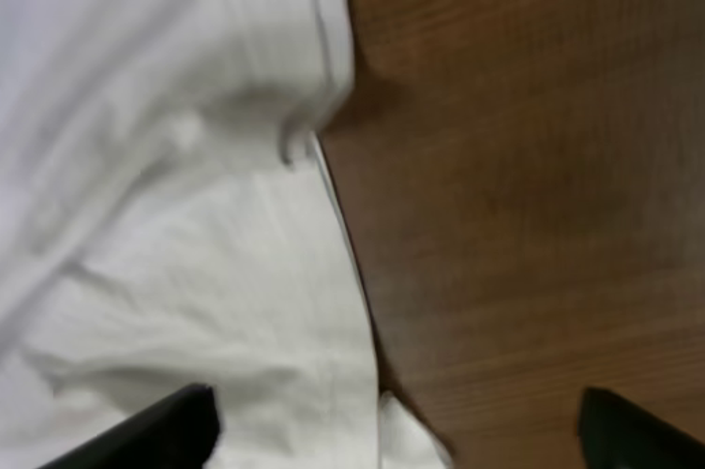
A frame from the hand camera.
How far is the white cloth near (161, 274) from the end effector fingertips? about 14.1 cm
